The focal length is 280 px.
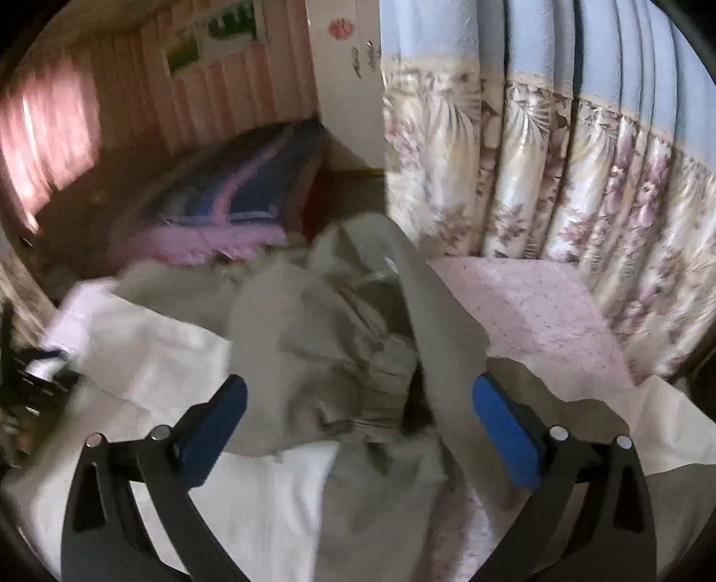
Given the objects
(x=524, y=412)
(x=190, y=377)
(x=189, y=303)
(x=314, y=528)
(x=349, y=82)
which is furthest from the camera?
(x=349, y=82)

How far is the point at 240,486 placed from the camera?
16.1cm

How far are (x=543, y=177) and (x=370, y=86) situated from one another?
2.130m

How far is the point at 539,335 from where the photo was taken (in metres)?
0.243

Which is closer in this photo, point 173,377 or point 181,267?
point 173,377

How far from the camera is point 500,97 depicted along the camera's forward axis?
0.217 metres

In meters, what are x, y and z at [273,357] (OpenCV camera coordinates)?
(-0.064, 0.048, 0.198)

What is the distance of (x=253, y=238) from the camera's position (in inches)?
46.85

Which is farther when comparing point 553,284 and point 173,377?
point 553,284

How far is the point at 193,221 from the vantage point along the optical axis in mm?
1118

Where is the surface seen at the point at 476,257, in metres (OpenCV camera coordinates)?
(0.156, -0.048, 0.337)

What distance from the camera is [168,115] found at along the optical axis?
2.208m

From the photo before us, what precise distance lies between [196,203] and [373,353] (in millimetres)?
1307

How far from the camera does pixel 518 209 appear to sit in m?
0.303

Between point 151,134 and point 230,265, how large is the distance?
3578 millimetres

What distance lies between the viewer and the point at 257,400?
0.188m

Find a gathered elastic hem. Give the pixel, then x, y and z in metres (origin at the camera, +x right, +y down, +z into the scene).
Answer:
(385, 394), at (0.019, 0.070, 0.184)

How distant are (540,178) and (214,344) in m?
0.413
